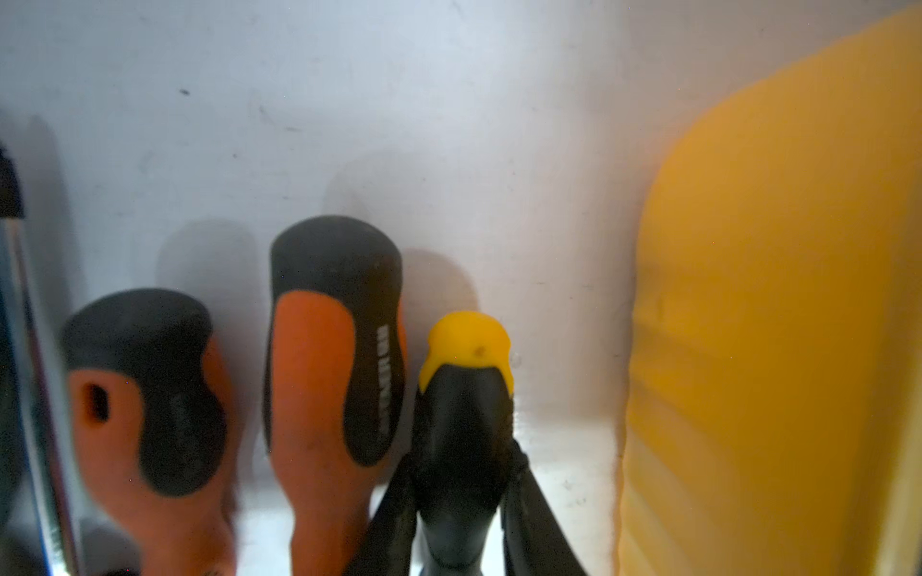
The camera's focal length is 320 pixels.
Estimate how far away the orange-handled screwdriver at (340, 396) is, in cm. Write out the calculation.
True span: about 2.7 cm
Opposite edges: (265, 393), (402, 400)
Span in pixels = sqrt((402 - 265)^2 + (400 - 393)^2) = 137 px
Depth = focal length * true span / span in pixels = 320 * 2.7 / 137 = 6.3 cm
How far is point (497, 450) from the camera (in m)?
0.07
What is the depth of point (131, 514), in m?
0.07
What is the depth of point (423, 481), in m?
0.07
